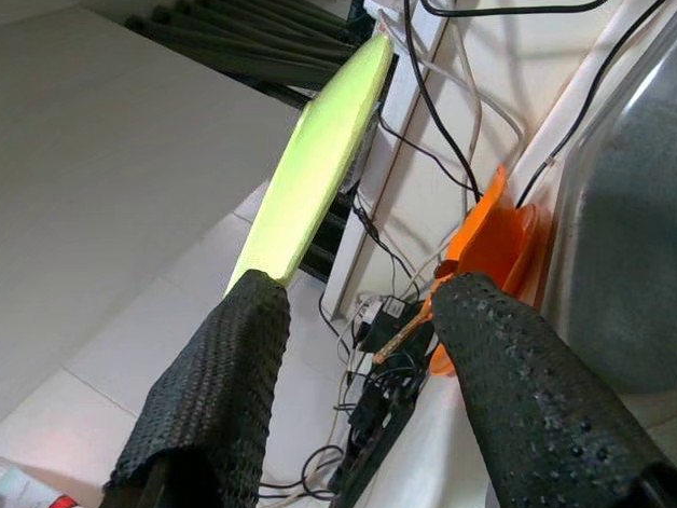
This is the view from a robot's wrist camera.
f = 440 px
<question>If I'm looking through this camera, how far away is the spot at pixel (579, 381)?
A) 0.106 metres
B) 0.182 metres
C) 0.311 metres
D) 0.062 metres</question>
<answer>D</answer>
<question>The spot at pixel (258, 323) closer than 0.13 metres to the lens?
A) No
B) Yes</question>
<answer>B</answer>
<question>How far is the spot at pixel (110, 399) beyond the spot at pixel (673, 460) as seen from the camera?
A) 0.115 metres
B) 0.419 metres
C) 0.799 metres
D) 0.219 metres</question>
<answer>C</answer>
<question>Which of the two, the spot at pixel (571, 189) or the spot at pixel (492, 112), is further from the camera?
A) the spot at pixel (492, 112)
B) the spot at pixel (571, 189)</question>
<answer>A</answer>
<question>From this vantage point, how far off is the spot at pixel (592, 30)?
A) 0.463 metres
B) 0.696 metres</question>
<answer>A</answer>
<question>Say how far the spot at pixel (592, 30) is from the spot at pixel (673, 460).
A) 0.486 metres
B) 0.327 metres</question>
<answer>A</answer>
